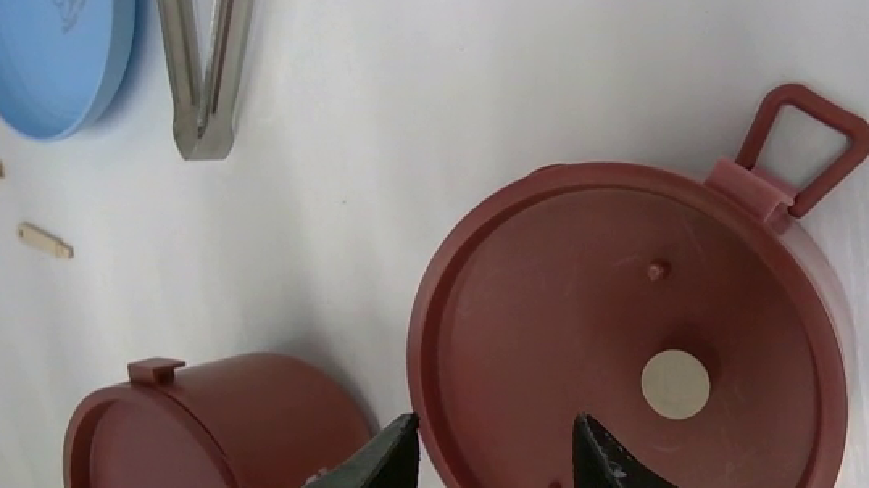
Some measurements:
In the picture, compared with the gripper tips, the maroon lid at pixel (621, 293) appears higher.
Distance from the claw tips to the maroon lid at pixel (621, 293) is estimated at 0.071 m.
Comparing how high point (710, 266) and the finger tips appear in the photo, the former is higher.
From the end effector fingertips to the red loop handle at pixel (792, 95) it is 0.159 m.
